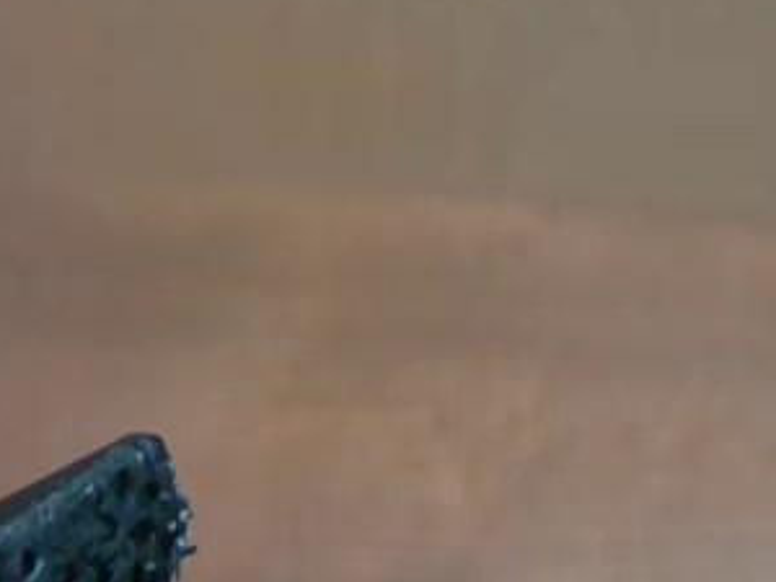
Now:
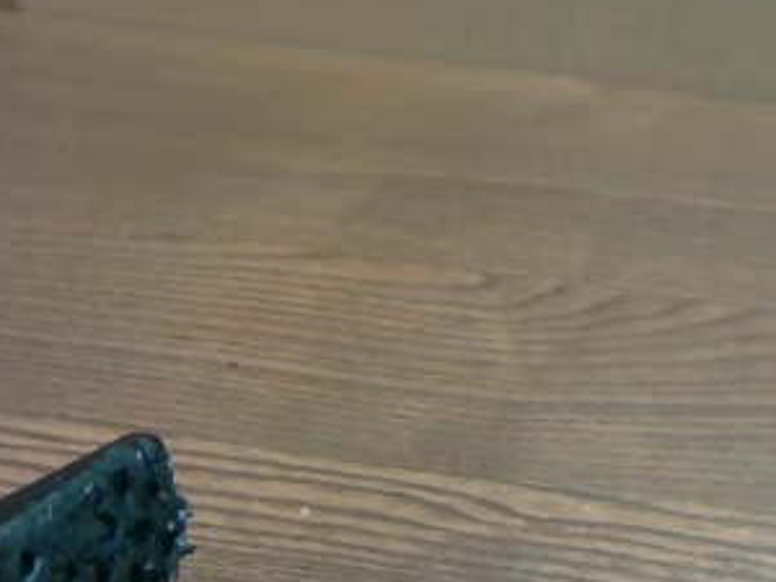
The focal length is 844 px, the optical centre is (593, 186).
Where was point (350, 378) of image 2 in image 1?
[302, 531]
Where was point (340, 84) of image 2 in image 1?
[291, 222]
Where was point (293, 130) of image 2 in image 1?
[245, 273]
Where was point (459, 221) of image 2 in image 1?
[410, 360]
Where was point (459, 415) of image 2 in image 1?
[412, 564]
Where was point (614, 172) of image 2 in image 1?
[561, 303]
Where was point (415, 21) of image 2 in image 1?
[365, 159]
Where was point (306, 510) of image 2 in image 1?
out of view
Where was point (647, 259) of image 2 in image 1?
[596, 392]
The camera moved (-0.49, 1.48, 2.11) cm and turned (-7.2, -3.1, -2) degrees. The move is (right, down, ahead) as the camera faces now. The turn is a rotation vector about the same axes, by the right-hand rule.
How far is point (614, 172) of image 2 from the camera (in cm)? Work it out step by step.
Same point in image 1: (561, 303)
Lens distortion: small
Without the rotation = (561, 303) rotated by (7.2, 3.1, 2) degrees = (605, 196)
Shift in y = 196 - 172 = 24 px
Pixels from centre = 196 - 186 = 10 px
Depth = (focal length * move down - pixels from centre * move ahead) / shift = (844 * 1.48 - 10 * 2.11) / 24 = (1249.12 - 21.1) / 24 = 1228.02 / 24 = 51.2 cm
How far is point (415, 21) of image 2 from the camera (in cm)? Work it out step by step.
Same point in image 1: (365, 159)
Lens distortion: small
Without the rotation = (365, 159) rotated by (7.2, 3.1, 2) degrees = (414, 46)
Shift in y = 46 - 21 = 25 px
Pixels from centre = 46 - 186 = -140 px
Depth = (focal length * move down - pixels from centre * move ahead) / shift = (844 * 1.48 - (-140) * 2.11) / 25 = (1249.12 - (-295.4)) / 25 = 1544.52 / 25 = 61.8 cm
